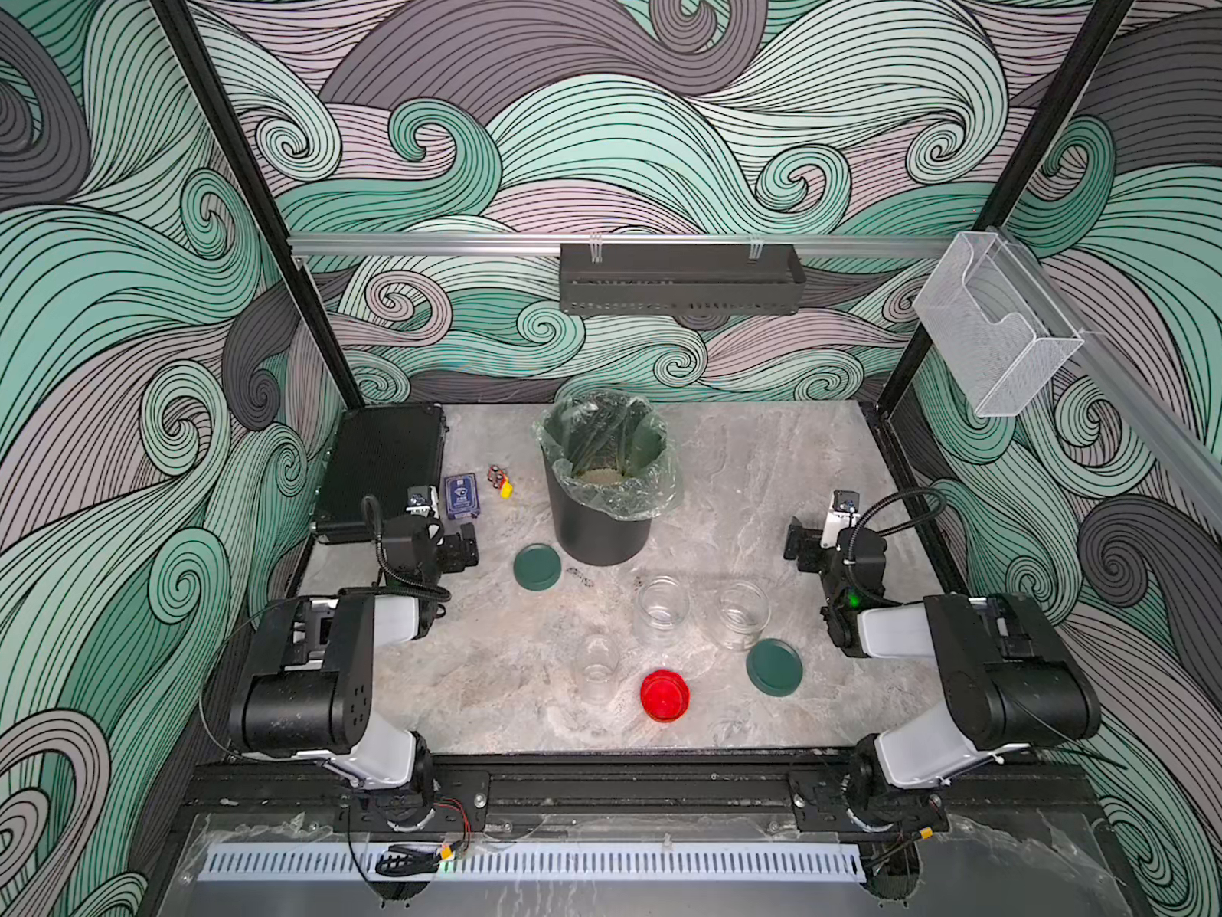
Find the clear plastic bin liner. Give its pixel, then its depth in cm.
(612, 454), 100.9 cm
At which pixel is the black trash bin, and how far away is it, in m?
(587, 533), 0.960 m
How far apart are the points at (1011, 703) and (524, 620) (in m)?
0.662
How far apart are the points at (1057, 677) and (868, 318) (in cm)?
81.3
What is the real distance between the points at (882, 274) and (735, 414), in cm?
38.9
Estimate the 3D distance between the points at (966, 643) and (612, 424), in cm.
57.5
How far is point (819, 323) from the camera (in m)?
1.122
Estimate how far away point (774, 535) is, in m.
1.026
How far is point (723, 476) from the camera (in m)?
1.118
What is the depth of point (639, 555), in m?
0.998
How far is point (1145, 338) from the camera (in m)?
0.692
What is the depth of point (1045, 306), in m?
0.810
